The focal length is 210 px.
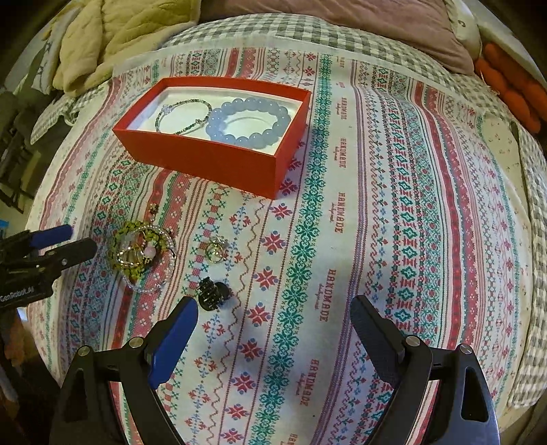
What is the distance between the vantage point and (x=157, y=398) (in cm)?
4.5

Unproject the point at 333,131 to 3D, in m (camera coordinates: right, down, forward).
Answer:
(0.063, -0.117, 0.199)

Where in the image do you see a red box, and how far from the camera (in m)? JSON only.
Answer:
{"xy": [218, 160], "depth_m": 0.147}

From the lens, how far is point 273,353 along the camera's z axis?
14.0 cm

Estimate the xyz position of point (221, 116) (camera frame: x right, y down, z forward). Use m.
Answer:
(-0.047, -0.109, 0.158)

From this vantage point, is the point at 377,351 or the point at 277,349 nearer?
the point at 377,351

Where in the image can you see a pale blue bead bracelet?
(249, 118)

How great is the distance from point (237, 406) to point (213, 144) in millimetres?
193

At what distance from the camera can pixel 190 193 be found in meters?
0.176

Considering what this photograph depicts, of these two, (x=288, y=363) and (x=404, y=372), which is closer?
(x=404, y=372)

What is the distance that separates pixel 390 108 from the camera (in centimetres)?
20.1

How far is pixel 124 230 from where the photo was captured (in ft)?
0.550

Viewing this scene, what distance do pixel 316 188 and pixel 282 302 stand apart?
10.0cm

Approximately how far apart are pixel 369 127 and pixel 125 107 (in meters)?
0.366

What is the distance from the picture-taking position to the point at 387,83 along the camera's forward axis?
22.5 cm

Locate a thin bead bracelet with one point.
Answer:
(184, 116)

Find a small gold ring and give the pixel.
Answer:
(216, 249)

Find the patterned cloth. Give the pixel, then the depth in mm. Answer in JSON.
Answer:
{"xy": [376, 205], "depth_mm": 168}

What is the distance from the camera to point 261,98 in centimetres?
16.5

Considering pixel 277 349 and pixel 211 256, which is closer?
pixel 277 349

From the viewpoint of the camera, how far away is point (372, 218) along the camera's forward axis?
0.539 feet

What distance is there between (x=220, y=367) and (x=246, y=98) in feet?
0.769

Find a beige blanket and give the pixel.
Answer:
(113, 37)
